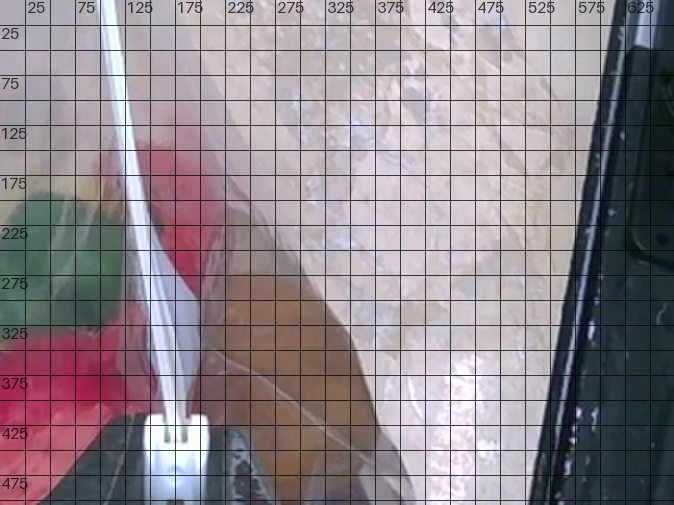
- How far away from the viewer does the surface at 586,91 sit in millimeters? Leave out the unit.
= 531
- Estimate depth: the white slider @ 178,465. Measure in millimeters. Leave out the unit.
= 127
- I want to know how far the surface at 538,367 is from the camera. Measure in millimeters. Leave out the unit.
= 461
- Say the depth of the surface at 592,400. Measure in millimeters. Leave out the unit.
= 455
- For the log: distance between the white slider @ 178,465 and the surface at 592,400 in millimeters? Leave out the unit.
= 360
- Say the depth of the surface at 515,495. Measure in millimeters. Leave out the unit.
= 434
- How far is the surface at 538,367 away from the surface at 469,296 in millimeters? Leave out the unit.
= 47
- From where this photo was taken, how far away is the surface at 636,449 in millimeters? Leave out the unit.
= 449
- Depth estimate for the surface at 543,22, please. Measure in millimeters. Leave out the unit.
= 542
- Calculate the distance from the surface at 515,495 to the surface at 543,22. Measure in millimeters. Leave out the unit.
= 265
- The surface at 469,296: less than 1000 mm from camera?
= yes
